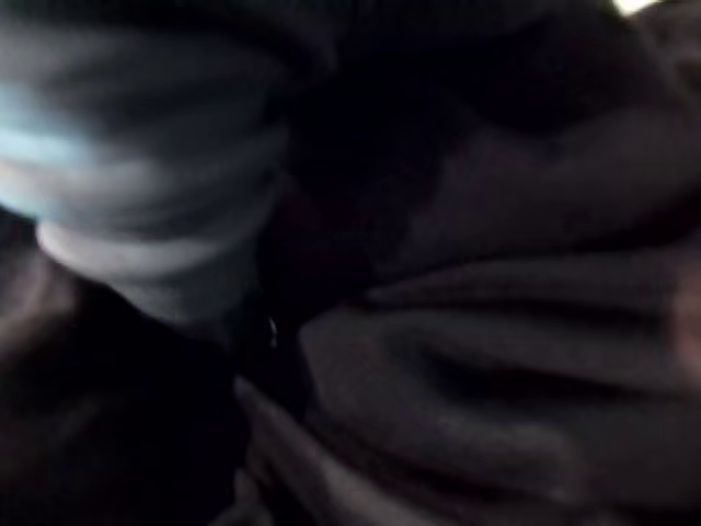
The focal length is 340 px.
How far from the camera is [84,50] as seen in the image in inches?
2.43

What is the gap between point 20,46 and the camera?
6.0 cm

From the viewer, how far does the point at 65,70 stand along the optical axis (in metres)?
0.064

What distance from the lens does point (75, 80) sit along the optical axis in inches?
2.55

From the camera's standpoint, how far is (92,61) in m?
0.063
